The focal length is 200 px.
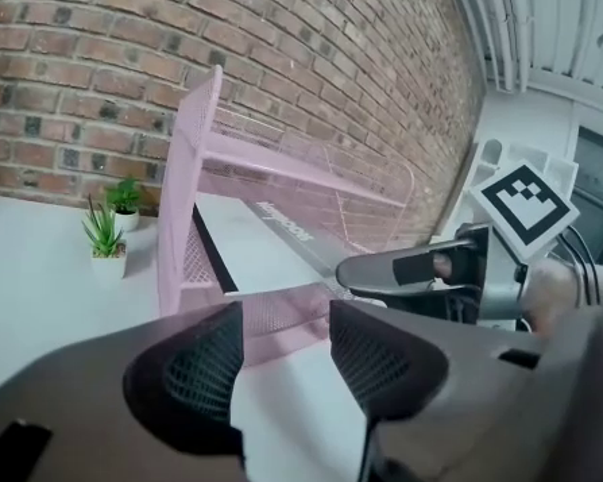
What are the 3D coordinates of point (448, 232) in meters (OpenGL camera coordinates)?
(1.594, 0.038, -1.992)

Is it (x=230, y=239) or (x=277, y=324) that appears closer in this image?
(x=230, y=239)

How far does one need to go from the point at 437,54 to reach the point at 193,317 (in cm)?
145.3

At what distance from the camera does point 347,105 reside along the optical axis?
0.587 metres

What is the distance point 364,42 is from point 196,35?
21.73 inches

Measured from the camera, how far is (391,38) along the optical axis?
52.2cm

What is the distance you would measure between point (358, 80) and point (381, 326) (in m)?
0.763

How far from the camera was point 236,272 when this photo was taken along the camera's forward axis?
136 millimetres

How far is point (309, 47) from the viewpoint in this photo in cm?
40.4

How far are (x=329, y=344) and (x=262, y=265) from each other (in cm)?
23.5

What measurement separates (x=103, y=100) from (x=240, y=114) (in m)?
0.312

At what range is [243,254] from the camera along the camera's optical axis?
15.9cm

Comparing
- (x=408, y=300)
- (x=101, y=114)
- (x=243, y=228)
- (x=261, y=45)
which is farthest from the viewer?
(x=261, y=45)

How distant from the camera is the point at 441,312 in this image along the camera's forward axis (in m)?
0.152

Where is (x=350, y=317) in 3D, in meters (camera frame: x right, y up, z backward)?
(0.021, -0.033, -0.086)

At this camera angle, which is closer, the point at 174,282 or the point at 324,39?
the point at 174,282

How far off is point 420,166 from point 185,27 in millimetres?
1350

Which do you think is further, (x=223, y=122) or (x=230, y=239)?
(x=223, y=122)

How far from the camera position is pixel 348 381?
0.089 m

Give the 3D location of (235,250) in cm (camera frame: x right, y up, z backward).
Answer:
(-5.3, -0.8, -15.9)

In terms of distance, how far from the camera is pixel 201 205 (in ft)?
0.694

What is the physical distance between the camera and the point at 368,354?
75 millimetres

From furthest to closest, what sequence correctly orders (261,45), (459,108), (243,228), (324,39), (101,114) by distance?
(459,108)
(324,39)
(261,45)
(101,114)
(243,228)
